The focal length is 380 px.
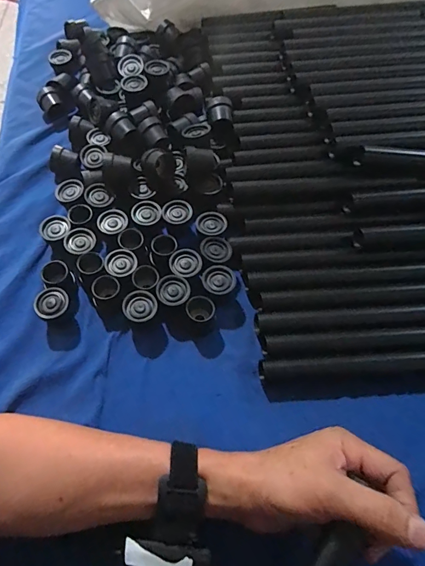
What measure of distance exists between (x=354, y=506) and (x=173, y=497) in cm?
12.3

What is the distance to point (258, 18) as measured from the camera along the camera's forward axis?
64.7cm

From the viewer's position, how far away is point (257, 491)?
0.278m

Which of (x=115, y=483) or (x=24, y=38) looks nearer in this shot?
(x=115, y=483)

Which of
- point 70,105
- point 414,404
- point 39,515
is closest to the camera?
point 39,515

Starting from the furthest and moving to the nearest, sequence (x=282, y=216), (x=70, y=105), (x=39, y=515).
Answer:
1. (x=70, y=105)
2. (x=282, y=216)
3. (x=39, y=515)

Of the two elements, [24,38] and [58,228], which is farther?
[24,38]

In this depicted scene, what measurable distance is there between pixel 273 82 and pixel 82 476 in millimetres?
556

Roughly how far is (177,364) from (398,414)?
0.220 meters

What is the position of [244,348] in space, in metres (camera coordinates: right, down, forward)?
(0.030, 0.070, 0.408)

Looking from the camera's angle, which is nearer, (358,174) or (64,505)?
(64,505)

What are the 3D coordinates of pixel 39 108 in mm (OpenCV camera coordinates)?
(-273, -272, 570)

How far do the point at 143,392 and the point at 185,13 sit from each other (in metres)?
0.628

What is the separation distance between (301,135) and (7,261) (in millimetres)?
406

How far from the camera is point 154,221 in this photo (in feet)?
1.468

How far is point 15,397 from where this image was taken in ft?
1.160

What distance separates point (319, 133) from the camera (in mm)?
515

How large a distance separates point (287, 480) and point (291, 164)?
368 mm

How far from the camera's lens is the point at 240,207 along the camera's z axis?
47.4 cm

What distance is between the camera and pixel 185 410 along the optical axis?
0.367 metres

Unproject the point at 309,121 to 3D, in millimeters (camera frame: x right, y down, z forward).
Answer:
(123, -213, 533)

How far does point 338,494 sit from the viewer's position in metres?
0.253

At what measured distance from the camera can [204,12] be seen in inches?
26.48
